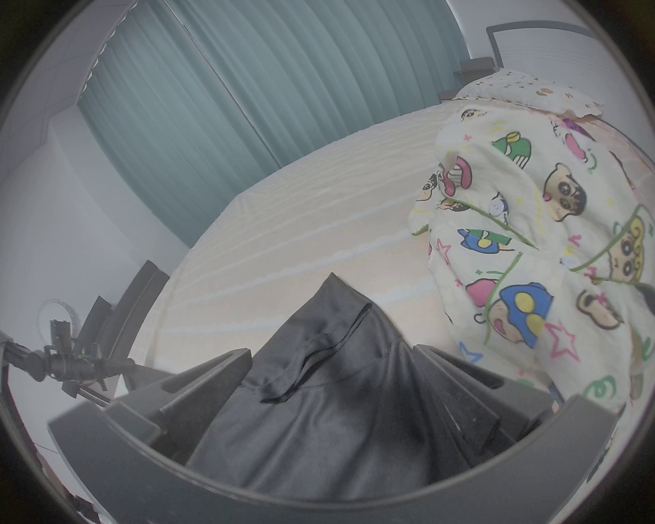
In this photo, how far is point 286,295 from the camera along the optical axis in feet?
0.73

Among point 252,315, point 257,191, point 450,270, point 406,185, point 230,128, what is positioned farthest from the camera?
point 230,128

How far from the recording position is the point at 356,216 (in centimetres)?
27.1

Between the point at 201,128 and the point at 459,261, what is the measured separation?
1.81 m

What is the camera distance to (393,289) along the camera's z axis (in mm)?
162

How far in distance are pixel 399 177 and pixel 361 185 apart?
8.0cm

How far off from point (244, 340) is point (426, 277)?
222 millimetres

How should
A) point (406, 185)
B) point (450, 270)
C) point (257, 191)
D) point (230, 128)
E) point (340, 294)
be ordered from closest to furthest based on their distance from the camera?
point (450, 270), point (340, 294), point (406, 185), point (257, 191), point (230, 128)

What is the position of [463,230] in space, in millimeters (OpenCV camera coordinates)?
(125, -30, 136)

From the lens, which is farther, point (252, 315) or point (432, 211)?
point (252, 315)

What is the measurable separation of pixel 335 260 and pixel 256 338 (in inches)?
5.43

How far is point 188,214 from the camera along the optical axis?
162.3 centimetres

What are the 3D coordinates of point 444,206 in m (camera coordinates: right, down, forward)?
(0.126, -0.060, 0.165)

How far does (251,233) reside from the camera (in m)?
0.44

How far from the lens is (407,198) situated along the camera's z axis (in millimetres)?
242

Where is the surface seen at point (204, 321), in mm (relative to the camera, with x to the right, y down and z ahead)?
(-224, 107, 275)

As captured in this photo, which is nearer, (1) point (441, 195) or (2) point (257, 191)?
(1) point (441, 195)

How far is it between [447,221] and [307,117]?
4.409 feet

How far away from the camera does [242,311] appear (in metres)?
0.24

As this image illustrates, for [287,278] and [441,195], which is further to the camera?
[287,278]

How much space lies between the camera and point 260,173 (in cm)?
133.9

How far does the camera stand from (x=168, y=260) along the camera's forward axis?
166.2 centimetres

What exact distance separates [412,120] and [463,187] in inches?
28.39
